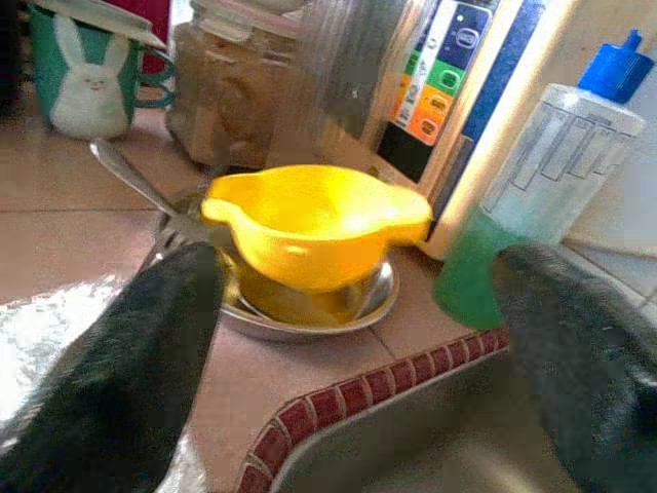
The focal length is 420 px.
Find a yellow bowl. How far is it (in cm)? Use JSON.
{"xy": [313, 226], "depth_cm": 28.3}
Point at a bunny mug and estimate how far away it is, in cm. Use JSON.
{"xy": [87, 66], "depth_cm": 32.8}
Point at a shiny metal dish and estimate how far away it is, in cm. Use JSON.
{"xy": [257, 326], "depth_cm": 21.7}
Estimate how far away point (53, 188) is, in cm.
29.6
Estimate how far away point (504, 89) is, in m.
0.277
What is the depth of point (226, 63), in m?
0.333
